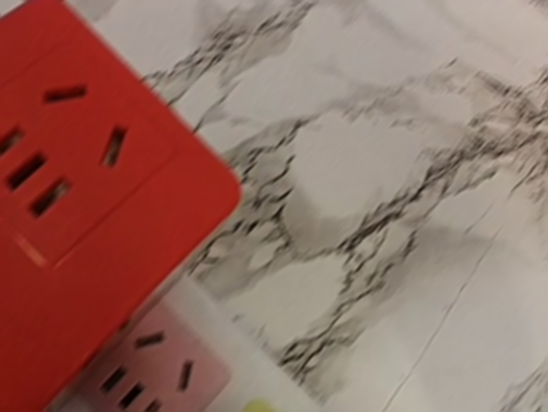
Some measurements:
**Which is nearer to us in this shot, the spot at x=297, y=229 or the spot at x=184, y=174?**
the spot at x=184, y=174

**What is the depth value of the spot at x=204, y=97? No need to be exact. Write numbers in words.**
two hundred millimetres

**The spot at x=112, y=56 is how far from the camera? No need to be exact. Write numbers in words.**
ninety-five millimetres

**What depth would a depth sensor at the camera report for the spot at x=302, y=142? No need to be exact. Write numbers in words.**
two hundred seven millimetres

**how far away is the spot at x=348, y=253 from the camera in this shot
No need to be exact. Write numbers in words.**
one hundred ninety-nine millimetres

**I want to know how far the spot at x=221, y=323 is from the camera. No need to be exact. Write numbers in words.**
one hundred forty-five millimetres

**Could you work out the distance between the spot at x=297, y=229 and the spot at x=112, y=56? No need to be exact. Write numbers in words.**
one hundred fourteen millimetres

